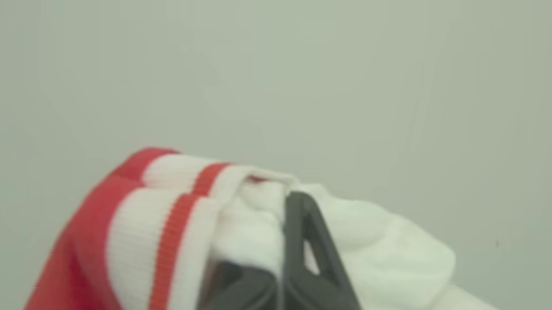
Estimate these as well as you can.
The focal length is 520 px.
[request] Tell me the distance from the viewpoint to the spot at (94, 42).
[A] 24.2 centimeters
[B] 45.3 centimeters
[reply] B
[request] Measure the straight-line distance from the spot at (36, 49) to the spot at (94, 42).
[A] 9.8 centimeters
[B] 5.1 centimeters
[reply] B
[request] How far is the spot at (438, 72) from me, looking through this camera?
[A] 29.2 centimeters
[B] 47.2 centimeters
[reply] B
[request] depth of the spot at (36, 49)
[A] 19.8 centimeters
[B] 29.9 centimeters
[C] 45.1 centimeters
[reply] C
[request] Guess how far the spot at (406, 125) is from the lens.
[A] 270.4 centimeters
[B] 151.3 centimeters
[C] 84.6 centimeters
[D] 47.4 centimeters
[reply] D
